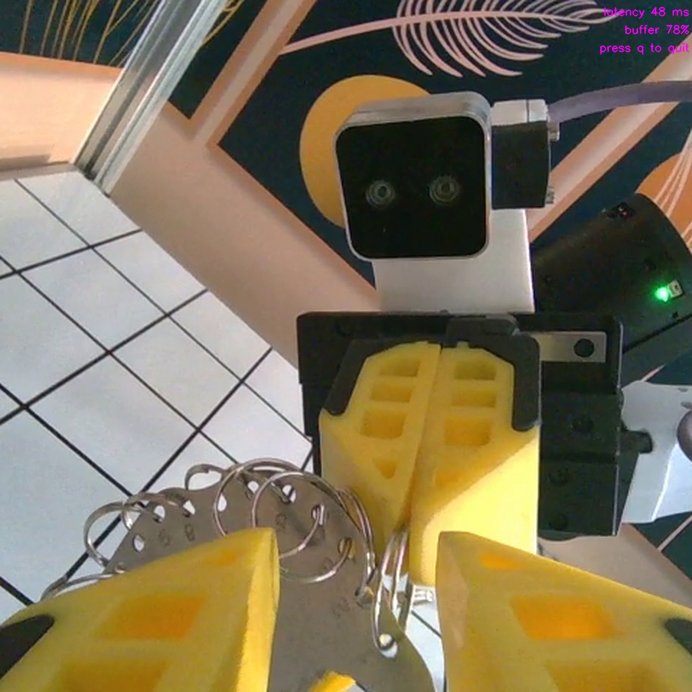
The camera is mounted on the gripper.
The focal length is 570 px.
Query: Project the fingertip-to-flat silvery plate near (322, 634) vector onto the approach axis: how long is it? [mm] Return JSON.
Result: {"estimate_mm": 6}
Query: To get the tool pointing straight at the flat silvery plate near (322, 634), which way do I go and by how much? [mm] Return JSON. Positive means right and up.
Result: {"right_mm": -7, "up_mm": -27}
